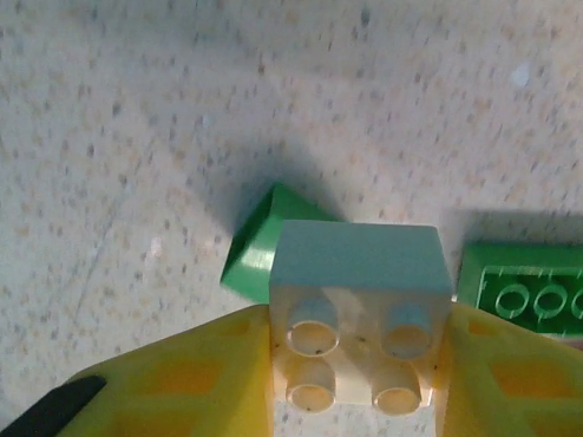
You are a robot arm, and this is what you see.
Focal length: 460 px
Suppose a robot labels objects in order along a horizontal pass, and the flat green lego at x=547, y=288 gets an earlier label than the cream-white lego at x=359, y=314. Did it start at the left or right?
right
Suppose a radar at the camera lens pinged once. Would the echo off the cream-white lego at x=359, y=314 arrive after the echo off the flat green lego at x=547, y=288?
no
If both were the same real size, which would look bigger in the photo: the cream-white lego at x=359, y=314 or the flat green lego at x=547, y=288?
the cream-white lego
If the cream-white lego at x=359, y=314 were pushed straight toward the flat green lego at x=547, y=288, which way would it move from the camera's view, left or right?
right
